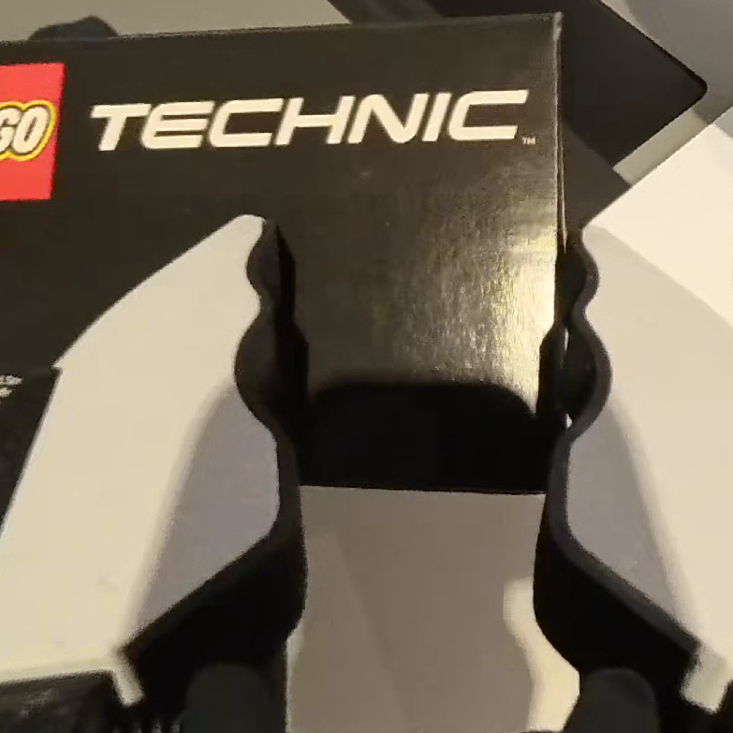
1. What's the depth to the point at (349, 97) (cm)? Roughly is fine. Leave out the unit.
13
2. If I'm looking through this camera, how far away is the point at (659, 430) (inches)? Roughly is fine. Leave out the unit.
3
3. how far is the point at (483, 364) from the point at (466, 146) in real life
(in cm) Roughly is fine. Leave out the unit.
4
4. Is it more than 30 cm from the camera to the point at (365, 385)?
no
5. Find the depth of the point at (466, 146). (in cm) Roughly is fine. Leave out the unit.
13
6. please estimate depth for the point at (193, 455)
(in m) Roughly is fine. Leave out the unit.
0.08
